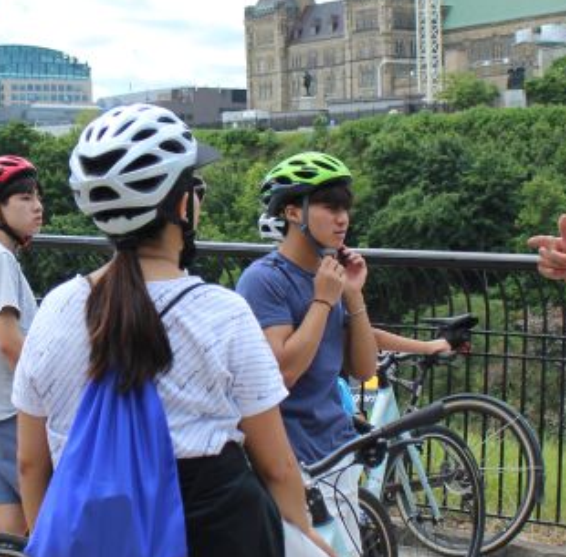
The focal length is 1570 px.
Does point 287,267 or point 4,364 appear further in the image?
point 4,364

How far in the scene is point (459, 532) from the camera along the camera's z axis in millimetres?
6998

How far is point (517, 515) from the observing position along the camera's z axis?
7.70 m

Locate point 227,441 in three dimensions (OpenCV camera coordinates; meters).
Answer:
(-0.11, 0.32, 3.05)

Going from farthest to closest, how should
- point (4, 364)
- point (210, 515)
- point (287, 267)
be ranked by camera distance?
point (4, 364)
point (287, 267)
point (210, 515)

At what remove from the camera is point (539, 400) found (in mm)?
8349

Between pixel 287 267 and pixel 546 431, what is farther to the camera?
pixel 546 431

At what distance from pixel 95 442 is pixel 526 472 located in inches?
195

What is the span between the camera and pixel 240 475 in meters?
3.04

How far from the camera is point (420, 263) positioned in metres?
8.02

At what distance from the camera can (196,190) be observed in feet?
10.8

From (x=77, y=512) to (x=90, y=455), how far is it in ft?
0.37

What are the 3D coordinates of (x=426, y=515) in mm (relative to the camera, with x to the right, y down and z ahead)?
(639, 1060, 7050)

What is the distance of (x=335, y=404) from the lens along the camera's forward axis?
5.07 meters

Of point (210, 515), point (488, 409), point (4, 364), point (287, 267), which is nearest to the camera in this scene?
point (210, 515)

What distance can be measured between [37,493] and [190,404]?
24.5 inches

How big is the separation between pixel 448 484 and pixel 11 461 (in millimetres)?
2237

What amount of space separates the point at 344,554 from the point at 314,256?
1262 mm

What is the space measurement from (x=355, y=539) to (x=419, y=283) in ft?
12.8

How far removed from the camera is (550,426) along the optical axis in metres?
8.55

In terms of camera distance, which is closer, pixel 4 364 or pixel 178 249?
pixel 178 249

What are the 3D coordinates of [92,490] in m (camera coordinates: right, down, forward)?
(-0.35, 0.39, 2.90)

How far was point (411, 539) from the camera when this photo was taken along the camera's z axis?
7.05m
